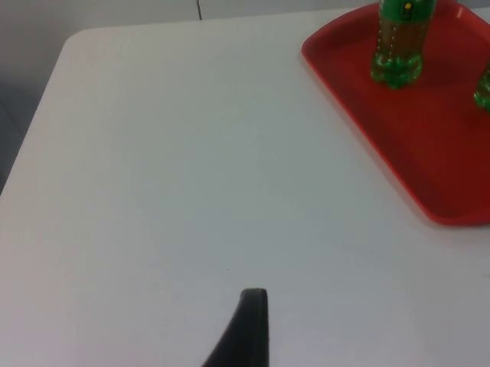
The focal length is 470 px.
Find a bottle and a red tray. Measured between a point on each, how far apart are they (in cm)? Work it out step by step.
Bottle: at (396, 63), depth ≈ 57.4 cm
Red tray: at (427, 129), depth ≈ 54.6 cm
Offset across the image ≈ 8.9 cm
Depth offset = 57.4 − 54.6 = 2.8 cm
Total distance = √(offset across the image² + depth offset²) = √(8.9² + 2.8²) = 9.3 cm
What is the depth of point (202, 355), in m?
0.40
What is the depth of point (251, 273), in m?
0.44
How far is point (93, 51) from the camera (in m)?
0.71
